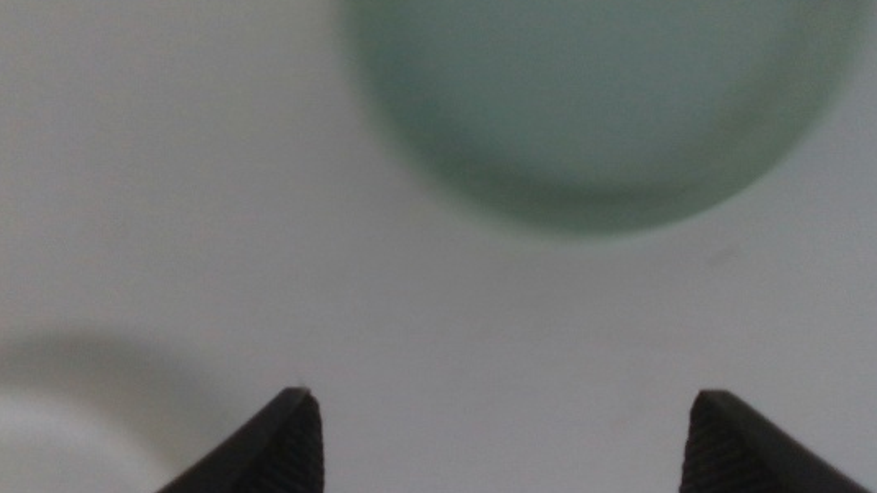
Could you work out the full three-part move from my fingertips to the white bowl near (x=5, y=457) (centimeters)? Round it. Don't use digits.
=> Left eighteen centimetres; down ten centimetres; forward fourteen centimetres.
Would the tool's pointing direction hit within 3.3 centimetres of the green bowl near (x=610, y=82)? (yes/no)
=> No.
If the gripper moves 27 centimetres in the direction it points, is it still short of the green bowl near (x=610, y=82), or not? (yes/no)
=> No.
